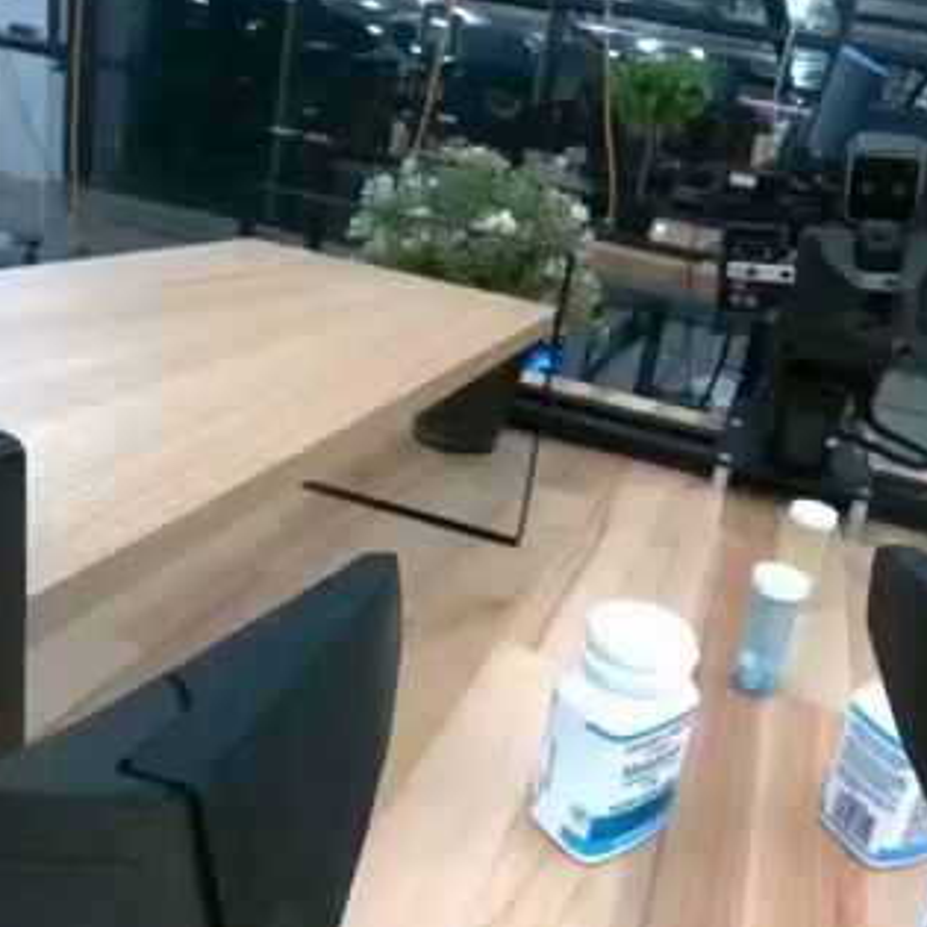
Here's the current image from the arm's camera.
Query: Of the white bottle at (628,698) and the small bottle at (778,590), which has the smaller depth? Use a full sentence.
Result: Comparing the white bottle at (628,698) and the small bottle at (778,590), the smaller distance from the camera belongs to the white bottle.
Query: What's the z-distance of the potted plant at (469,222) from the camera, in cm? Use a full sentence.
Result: The potted plant at (469,222) lies at roughly 62.7 centimetres from the camera.
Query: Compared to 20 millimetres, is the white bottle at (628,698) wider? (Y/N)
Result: Y
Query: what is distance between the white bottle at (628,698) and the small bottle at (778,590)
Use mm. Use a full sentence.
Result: The Euclidean distance from the white bottle at (628,698) to the small bottle at (778,590) measures 148 millimetres.
